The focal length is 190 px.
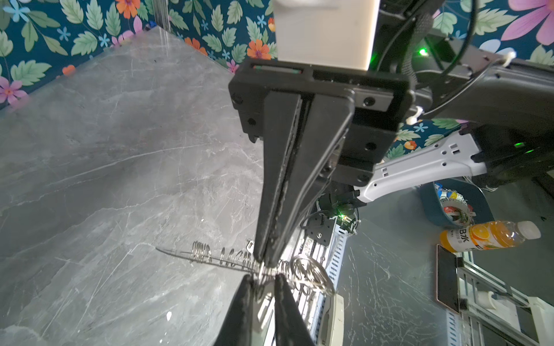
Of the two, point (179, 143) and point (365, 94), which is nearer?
point (365, 94)

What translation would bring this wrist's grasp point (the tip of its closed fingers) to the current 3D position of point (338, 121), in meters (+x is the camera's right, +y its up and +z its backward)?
(0.037, 0.075, 0.000)

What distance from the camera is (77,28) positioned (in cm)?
48.9

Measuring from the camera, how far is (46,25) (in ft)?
1.429

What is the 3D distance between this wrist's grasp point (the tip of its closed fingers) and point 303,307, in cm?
41.7

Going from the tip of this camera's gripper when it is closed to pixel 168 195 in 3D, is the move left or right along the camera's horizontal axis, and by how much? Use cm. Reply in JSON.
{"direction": "left", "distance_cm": 22.3}

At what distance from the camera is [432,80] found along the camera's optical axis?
167mm

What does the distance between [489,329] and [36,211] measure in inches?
45.26

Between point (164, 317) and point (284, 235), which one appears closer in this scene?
point (284, 235)

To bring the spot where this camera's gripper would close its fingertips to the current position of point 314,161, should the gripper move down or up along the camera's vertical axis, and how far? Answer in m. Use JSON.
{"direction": "up", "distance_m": 0.057}

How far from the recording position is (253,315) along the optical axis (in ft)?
0.223

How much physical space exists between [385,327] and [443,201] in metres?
0.458

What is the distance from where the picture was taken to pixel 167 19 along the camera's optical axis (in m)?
0.690

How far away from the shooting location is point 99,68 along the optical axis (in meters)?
0.529

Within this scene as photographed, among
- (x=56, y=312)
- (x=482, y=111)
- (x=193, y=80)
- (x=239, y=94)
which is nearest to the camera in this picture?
(x=239, y=94)

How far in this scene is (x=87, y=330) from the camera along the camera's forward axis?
324mm

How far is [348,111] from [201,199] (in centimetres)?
42.9

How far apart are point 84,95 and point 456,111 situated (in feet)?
2.374

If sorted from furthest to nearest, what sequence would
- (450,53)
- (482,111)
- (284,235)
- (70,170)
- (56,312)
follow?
(70,170) → (56,312) → (482,111) → (450,53) → (284,235)

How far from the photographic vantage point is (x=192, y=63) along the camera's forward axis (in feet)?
2.082

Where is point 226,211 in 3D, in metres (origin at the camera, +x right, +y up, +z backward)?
(-0.097, -0.084, -0.472)

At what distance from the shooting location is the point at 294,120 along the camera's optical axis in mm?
100

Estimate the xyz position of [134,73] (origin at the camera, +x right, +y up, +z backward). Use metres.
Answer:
(-0.377, 0.275, -0.556)

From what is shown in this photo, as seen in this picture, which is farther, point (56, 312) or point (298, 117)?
point (56, 312)

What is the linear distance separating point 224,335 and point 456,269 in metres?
0.838

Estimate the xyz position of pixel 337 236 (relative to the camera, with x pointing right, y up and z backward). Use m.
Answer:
(0.196, -0.157, -0.530)

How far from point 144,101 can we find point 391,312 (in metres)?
0.832
